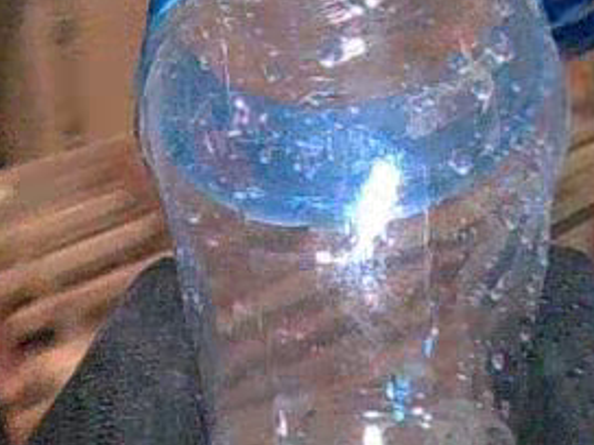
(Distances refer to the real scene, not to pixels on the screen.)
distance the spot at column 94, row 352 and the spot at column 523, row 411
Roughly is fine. 4cm
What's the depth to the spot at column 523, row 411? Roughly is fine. 7cm
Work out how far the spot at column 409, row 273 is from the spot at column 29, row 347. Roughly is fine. 54cm
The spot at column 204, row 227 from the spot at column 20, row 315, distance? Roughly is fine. 54cm
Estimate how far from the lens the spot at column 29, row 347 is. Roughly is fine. 57cm
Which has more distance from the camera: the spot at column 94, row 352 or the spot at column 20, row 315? the spot at column 20, row 315
